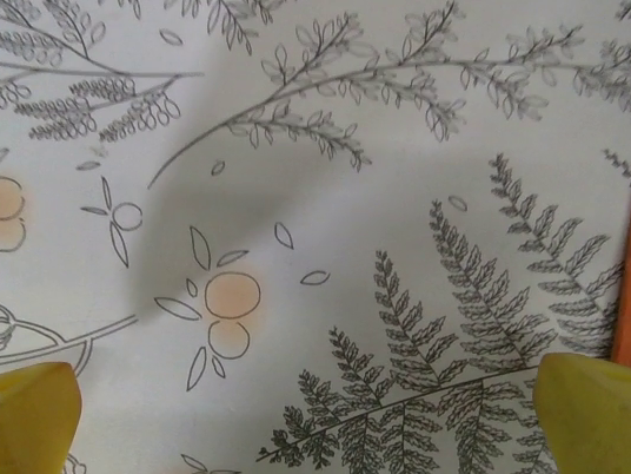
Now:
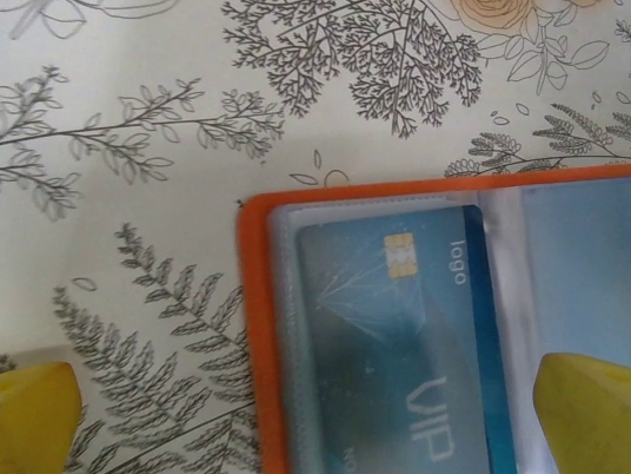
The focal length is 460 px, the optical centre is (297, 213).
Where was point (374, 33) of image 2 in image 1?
out of view
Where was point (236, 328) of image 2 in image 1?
[588, 277]
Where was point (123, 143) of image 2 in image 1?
[505, 78]
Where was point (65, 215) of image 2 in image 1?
[449, 137]
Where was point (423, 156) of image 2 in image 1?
out of view
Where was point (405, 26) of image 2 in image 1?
out of view
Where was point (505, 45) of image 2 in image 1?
out of view
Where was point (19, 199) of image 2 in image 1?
[413, 116]
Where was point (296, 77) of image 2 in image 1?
out of view
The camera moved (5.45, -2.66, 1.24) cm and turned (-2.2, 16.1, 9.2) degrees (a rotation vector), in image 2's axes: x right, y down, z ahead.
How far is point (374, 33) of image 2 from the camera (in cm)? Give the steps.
In image 1: out of view, so can't triangulate
Depth ≈ 13.4 cm
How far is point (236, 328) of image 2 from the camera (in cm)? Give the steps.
In image 1: (588, 277)
Lens distortion: small
Corrected for the turn = (588, 277) rotated by (2.2, -16.1, -9.2) degrees = (435, 221)
Disparity in x = 435 - 236 = 199 px
Pixels from centre = 435 - 297 = 138 px
Depth = (focal length · move right - pixels from centre · move ahead) / disparity = (460 · 5.45 - 138 · 1.24) / 199 = (2507 - 171.12) / 199 = 2335.88 / 199 = 11.7 cm
